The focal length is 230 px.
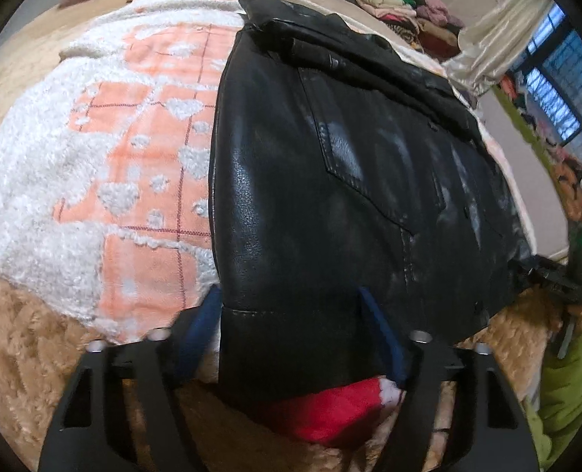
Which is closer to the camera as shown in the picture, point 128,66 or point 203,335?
point 203,335

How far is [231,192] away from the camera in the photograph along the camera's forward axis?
0.099 m

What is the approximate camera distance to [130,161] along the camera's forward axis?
9.8cm

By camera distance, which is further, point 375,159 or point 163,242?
point 375,159

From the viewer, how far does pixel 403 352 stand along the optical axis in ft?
0.223

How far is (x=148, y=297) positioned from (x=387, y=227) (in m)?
0.132

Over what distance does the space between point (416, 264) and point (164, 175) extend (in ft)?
0.515

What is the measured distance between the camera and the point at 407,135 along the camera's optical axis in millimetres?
180

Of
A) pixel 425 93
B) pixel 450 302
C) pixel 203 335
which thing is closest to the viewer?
pixel 203 335

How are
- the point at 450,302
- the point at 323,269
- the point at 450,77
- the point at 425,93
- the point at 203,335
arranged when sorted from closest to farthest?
the point at 203,335, the point at 323,269, the point at 450,302, the point at 425,93, the point at 450,77

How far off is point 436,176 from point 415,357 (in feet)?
0.580

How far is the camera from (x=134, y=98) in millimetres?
104

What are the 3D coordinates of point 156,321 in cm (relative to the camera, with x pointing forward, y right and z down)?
(8.4, -5.8, 3.8)

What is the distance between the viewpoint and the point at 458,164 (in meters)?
0.217

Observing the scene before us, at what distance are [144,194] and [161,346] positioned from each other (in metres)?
0.074

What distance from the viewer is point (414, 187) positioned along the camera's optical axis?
0.156m

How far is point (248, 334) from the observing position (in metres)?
0.087

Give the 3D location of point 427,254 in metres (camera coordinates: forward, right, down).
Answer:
(0.142, 0.094, 0.013)

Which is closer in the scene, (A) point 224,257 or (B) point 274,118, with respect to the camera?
(A) point 224,257

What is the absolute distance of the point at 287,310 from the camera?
0.310 feet

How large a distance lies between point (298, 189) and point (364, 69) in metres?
0.190

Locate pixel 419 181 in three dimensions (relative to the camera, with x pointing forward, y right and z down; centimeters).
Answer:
(16.2, 10.2, -4.3)

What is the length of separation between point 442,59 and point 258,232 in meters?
2.216
